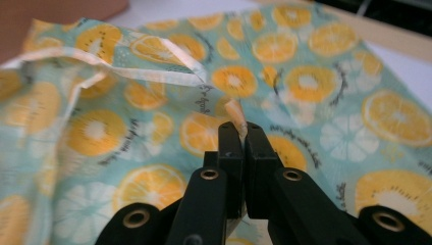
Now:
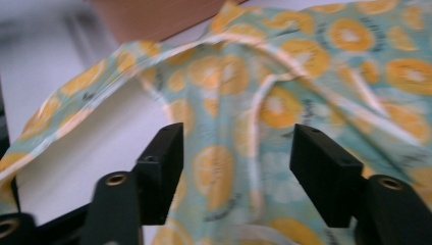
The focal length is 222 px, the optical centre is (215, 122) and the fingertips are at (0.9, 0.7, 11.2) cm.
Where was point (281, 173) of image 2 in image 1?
[89, 206]
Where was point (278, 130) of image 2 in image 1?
[94, 157]
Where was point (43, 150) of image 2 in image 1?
out of view
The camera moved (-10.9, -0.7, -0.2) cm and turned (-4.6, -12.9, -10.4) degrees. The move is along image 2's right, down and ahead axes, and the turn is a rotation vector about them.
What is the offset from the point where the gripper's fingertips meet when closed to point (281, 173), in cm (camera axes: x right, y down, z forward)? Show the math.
In image 1: (89, 206)
Lens distortion: small
Corrected for the turn = (89, 206) rotated by (4.6, 12.9, 10.4) degrees = (141, 162)
Parallax in x = 141 − 281 = -140 px
Pixels from centre = 141 − 215 = -74 px
Depth = (focal length × move right − pixels from centre × move ahead) ÷ parallax = (222 × (-10.9) − (-74) × (-0.2)) ÷ (-140) = (-2419.8 − 14.8) ÷ (-140) = -2434.6 ÷ (-140) = 17.4 cm
Right of the camera = (x − centre x) × depth ÷ focal length = (281 − 215) × 17.4 ÷ 222 = 5.2 cm
Down from the camera = (y − centre y) × depth ÷ focal length = (173 − 122) × 17.4 ÷ 222 = 4.0 cm
From the fingertips = (right, down, depth) − fingertips = (5.2, 4.0, 17.4) − (0.9, 0.7, 11.2) = (4.3, 3.3, 6.2) cm
Between the fingers? no
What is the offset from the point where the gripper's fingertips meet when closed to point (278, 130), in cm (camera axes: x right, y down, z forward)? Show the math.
In image 1: (94, 157)
Lens distortion: small
Corrected for the turn = (94, 157) rotated by (4.6, 12.9, 10.4) degrees = (151, 121)
Parallax in x = 151 − 278 = -127 px
Pixels from centre = 151 − 215 = -64 px
Depth = (focal length × move right − pixels from centre × move ahead) ÷ parallax = (222 × (-10.9) − (-64) × (-0.2)) ÷ (-127) = (-2419.8 − 12.8) ÷ (-127) = -2432.6 ÷ (-127) = 19.2 cm
Right of the camera = (x − centre x) × depth ÷ focal length = (278 − 215) × 19.2 ÷ 222 = 5.4 cm
Down from the camera = (y − centre y) × depth ÷ focal length = (130 − 122) × 19.2 ÷ 222 = 0.7 cm
From the fingertips = (right, down, depth) − fingertips = (5.4, 0.7, 19.2) − (0.9, 0.7, 11.2) = (4.5, 0.0, 8.0) cm
Between the fingers? no
